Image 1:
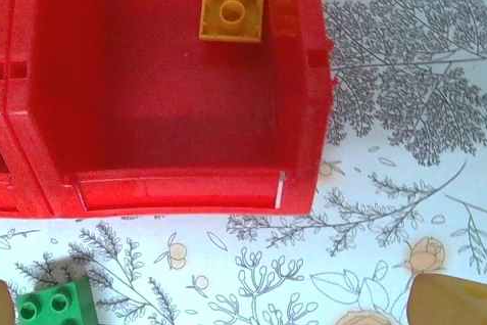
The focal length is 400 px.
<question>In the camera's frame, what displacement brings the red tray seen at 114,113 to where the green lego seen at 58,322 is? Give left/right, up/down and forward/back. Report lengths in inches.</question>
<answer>left by 0.8 inches; down by 4.1 inches; back by 1.2 inches</answer>
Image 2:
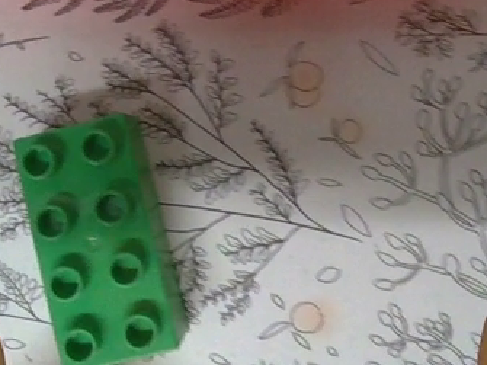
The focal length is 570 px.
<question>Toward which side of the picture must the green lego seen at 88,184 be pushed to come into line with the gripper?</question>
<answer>right</answer>
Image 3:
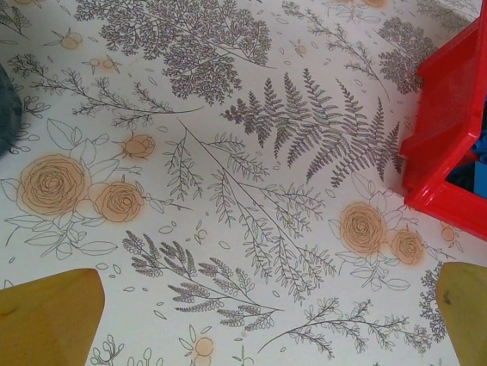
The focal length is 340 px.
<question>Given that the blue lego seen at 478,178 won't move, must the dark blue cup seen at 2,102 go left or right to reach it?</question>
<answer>right</answer>
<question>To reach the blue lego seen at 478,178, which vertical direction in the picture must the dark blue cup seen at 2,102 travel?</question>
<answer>down</answer>
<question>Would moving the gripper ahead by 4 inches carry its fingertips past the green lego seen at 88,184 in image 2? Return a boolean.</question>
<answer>true</answer>
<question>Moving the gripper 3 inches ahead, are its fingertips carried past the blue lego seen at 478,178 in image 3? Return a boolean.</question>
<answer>false</answer>
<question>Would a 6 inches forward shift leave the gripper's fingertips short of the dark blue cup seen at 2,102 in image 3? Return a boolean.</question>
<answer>false</answer>
